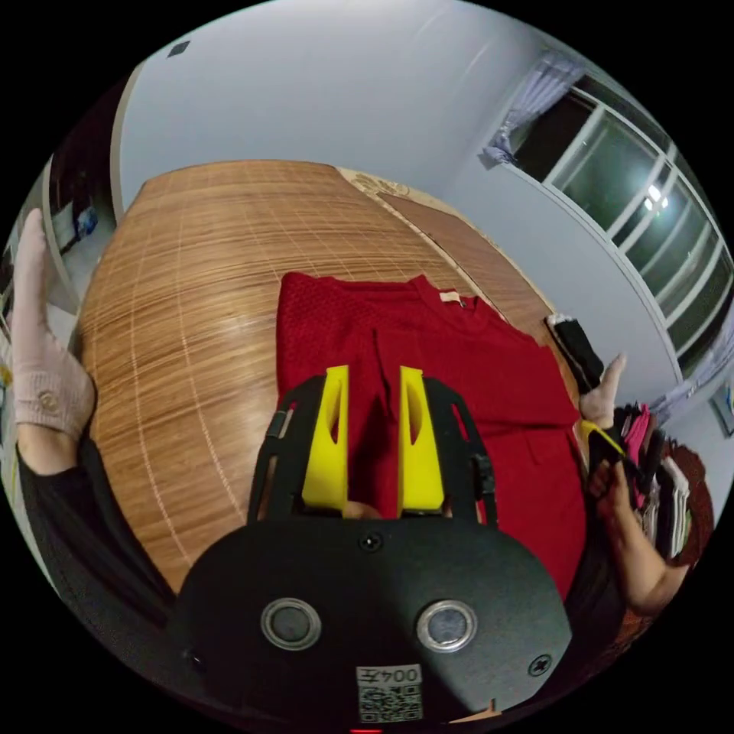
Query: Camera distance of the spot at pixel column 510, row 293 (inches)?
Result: 26.1
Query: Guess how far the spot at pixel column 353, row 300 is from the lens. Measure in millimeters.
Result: 282
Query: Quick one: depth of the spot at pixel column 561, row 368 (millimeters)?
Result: 557
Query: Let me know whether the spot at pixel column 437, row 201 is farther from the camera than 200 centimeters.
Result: no
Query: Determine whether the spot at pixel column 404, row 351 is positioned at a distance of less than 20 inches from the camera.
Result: yes
